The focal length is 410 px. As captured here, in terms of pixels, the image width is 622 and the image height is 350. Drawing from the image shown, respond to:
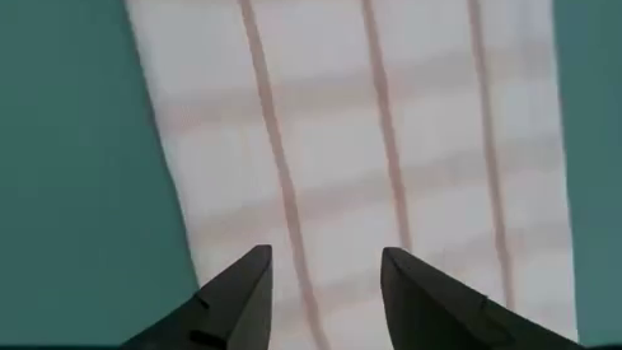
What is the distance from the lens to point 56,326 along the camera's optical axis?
0.653 ft

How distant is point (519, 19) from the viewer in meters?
0.26

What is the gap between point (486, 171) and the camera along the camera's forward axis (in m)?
0.26

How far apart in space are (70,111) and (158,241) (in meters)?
0.08

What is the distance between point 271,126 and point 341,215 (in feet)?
0.21

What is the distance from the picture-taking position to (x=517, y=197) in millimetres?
268

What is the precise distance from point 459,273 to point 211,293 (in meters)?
0.22

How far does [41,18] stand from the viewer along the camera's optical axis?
0.18 metres

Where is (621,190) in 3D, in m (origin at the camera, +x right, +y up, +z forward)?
(0.212, -0.011, 0.292)

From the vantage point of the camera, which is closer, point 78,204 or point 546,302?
point 78,204

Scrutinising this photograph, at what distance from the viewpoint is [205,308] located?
6.7 cm

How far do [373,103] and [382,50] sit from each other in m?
0.03

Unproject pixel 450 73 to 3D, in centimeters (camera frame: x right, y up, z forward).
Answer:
(8.0, 5.9, 24.6)

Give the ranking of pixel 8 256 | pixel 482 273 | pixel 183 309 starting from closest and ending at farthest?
pixel 183 309 < pixel 8 256 < pixel 482 273

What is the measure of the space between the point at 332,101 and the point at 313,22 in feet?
0.14

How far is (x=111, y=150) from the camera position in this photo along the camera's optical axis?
0.20 meters

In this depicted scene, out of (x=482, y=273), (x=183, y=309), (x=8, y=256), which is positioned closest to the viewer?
(x=183, y=309)

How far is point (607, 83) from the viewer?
278 millimetres

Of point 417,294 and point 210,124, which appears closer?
point 417,294

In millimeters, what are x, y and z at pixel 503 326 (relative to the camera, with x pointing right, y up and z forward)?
(30, -24, 66)

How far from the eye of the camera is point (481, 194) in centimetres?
26.1

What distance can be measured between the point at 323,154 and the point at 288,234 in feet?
0.16
